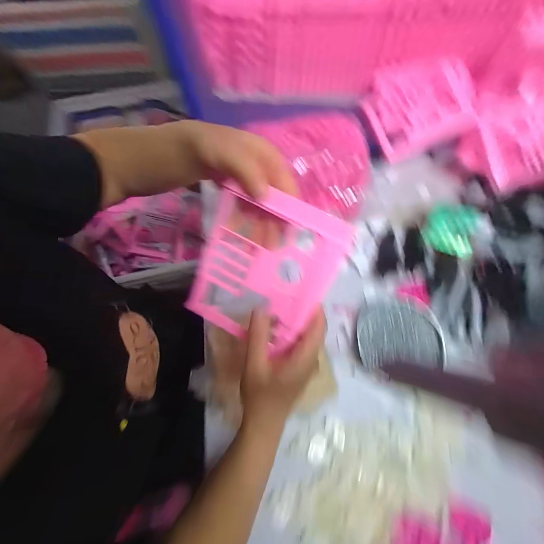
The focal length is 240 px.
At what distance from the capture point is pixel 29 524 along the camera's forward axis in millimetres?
268

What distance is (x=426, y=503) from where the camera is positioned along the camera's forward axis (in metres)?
0.338

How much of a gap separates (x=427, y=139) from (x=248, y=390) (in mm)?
553

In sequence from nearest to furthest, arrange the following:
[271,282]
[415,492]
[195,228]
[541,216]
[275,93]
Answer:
[271,282] < [415,492] < [541,216] < [275,93] < [195,228]

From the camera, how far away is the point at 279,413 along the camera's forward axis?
22.4 centimetres

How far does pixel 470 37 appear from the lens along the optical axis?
0.453 m

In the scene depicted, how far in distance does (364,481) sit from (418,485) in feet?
0.257

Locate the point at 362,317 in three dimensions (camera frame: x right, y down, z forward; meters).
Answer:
(0.154, 0.078, 0.413)

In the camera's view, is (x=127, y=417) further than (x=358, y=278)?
No

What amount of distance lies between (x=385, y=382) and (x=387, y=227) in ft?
0.895

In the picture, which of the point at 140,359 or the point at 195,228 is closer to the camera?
the point at 140,359

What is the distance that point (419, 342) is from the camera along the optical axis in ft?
1.263

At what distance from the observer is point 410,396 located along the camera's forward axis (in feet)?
1.173

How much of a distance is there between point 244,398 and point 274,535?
44.5 cm

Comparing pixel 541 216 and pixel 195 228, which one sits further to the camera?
pixel 195 228

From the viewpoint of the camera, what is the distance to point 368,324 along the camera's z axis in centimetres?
40.8

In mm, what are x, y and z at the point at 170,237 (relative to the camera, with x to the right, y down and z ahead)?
(-357, -123, 852)

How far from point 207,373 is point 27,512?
23.6 cm

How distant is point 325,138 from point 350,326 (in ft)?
1.073

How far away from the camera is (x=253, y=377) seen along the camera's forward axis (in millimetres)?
235

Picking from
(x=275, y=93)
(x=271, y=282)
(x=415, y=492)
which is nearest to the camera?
(x=271, y=282)

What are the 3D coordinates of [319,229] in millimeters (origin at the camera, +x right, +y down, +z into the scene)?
(42, -37, 214)

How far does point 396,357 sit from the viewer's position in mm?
382
